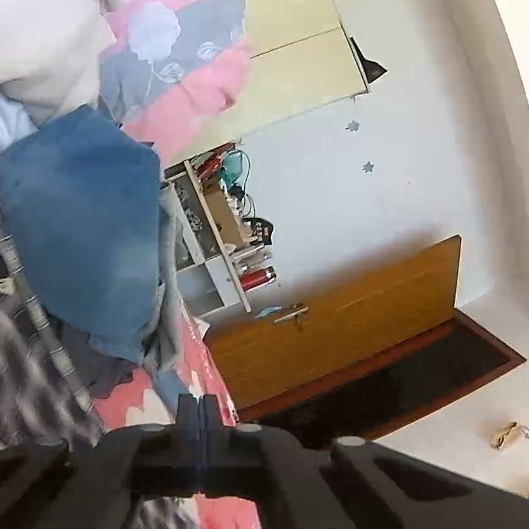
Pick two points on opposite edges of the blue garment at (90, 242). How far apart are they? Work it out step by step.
Physical size ≈ 14.1 cm
Opposite edges: (24, 268), (160, 215)
Size in the image = √((160 − 24)² + (268 − 215)²) = 146 px
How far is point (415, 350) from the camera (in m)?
2.936
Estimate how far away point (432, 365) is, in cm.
269.7
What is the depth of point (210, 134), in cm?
222.7
